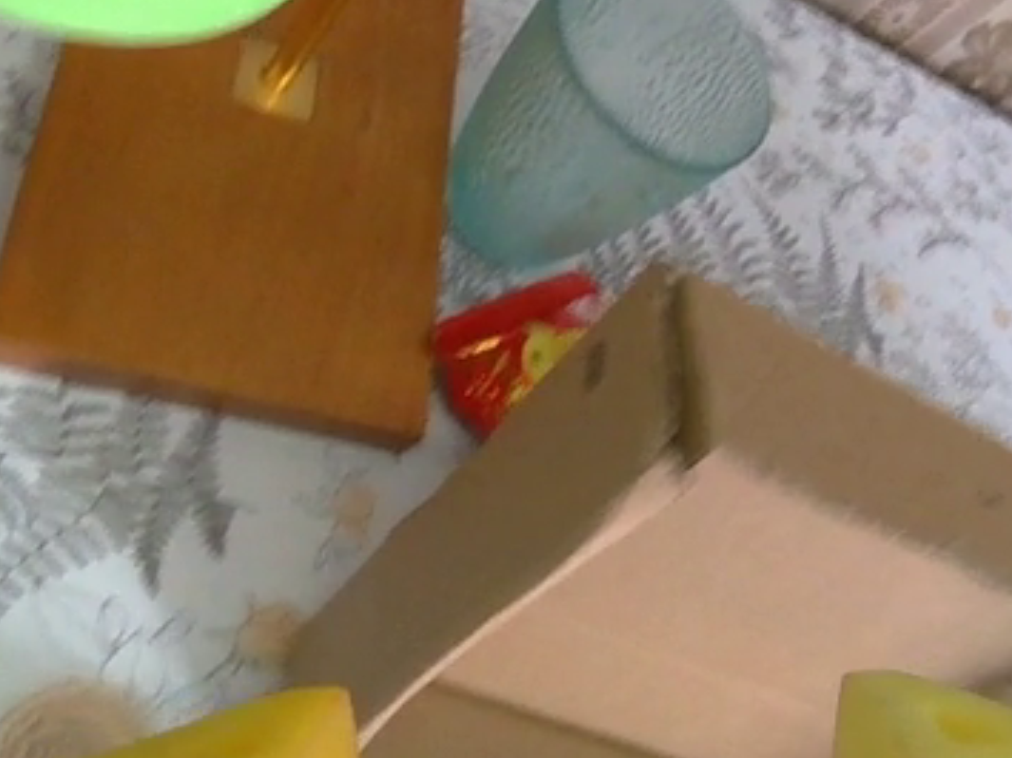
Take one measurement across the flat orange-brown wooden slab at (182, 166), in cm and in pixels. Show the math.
Actual span ≈ 11.9 cm
Edges: (32, 152), (441, 191)
Apparent span = √((441 − 32)² + (191 − 152)²) = 411 px
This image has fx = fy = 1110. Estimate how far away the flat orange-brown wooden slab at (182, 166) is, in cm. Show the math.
Distance = focal length × actual span / apparent span = 1110 × 11.9 / 411 = 32.1 cm
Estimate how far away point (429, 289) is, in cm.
34.3
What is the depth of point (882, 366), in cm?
47.1
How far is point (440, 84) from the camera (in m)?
0.375
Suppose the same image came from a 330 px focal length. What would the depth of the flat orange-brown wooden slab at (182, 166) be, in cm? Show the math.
Distance = focal length × actual span / apparent span = 330 × 11.9 / 411 = 9.6 cm
